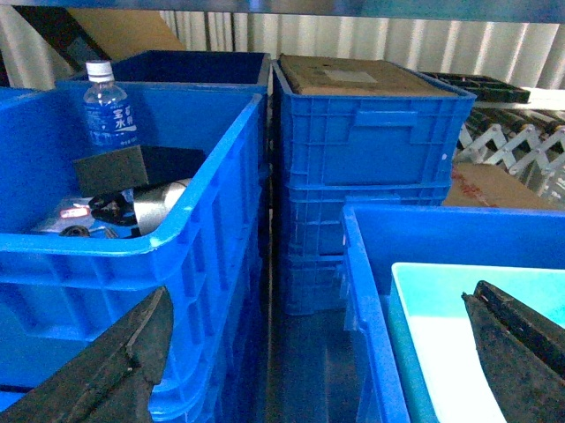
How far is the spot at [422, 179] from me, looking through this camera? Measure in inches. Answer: Around 26.0 in
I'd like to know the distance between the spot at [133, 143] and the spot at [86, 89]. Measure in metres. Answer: Around 0.109 m
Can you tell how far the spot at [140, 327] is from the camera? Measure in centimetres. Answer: Around 8.0 cm
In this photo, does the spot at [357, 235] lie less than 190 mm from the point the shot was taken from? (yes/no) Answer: No
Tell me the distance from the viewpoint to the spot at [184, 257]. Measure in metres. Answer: Around 0.239 m
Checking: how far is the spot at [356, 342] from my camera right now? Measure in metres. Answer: Around 0.322 m
